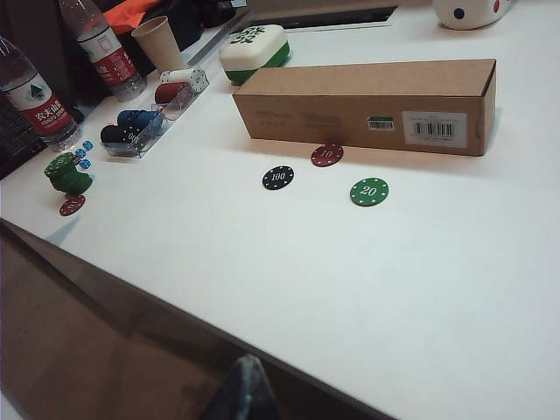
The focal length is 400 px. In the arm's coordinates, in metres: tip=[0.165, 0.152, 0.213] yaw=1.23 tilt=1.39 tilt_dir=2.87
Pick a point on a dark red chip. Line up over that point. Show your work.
Dark red chip: pixel (329, 153)
Going straight down, the gripper lands: below the image
Error right in the image ~ -0.005 m
Error up in the image ~ 0.340 m
Image right, in the arm's axes = (cos(yaw), sin(yaw)) = (cos(1.23), sin(1.23)) = (0.334, 0.942)
Image up, in the arm's axes = (-sin(yaw), cos(yaw)) = (-0.942, 0.334)
Move = error right * image right + error up * image up = -0.005 * (0.334, 0.942) + 0.340 * (-0.942, 0.334) = (-0.322, 0.109) m
Goal = tip + move = (0.165, 0.152) + (-0.322, 0.109) = (-0.157, 0.261) m
Length of the move = sqrt((-0.322)**2 + 0.109**2) = 0.340 m
Lined up before moving (within 0.02 m)? 0.340 >= 0.02, so no
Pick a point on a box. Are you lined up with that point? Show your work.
Box: pixel (416, 105)
Going straight down, the gripper lands: below the image
Error right in the image ~ 0.091 m
Error up in the image ~ 0.305 m
Image right, in the arm's axes = (cos(yaw), sin(yaw)) = (cos(1.23), sin(1.23)) = (0.334, 0.942)
Image up, in the arm's axes = (-sin(yaw), cos(yaw)) = (-0.942, 0.334)
Move = error right * image right + error up * image up = 0.091 * (0.334, 0.942) + 0.305 * (-0.942, 0.334) = (-0.257, 0.188) m
Goal = tip + move = (0.165, 0.152) + (-0.257, 0.188) = (-0.092, 0.340) m
Length of the move = sqrt((-0.257)**2 + 0.188**2) = 0.318 m
Lined up (within 0.02 m)? 0.318 >= 0.02, so no
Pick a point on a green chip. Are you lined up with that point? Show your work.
Green chip: pixel (368, 192)
Going straight down, the gripper lands: below the image
Error right in the image ~ 0.030 m
Error up in the image ~ 0.262 m
Image right, in the arm's axes = (cos(yaw), sin(yaw)) = (cos(1.23), sin(1.23)) = (0.334, 0.942)
Image up, in the arm's axes = (-sin(yaw), cos(yaw)) = (-0.942, 0.334)
Move = error right * image right + error up * image up = 0.030 * (0.334, 0.942) + 0.262 * (-0.942, 0.334) = (-0.237, 0.116) m
Goal = tip + move = (0.165, 0.152) + (-0.237, 0.116) = (-0.072, 0.268) m
Length of the move = sqrt((-0.237)**2 + 0.116**2) = 0.264 m
Lined up (within 0.02 m)? 0.264 >= 0.02, so no
